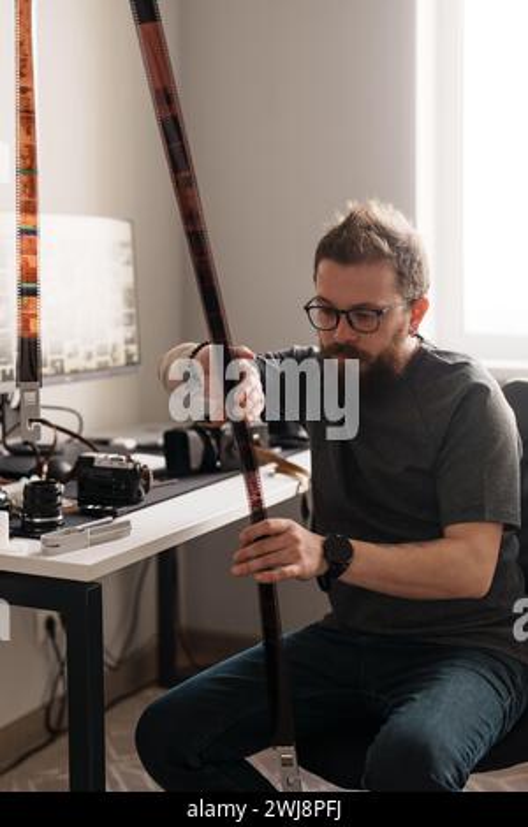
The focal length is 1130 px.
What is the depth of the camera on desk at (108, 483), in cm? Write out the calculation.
Endpoints: (75, 482), (151, 482)
True size ≈ 13.0 cm
Size in pixels = 151 − 75 = 76 px
Depth = focal length × true size / size in pixels = 1130 × 13.0 / 76 = 193.3 cm
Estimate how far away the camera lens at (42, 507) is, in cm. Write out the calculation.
Endpoints: (39, 478), (39, 536)
True size ≈ 9.0 cm
Size in pixels = 536 − 478 = 58 px
Depth = focal length × true size / size in pixels = 1130 × 9.0 / 58 = 175.3 cm
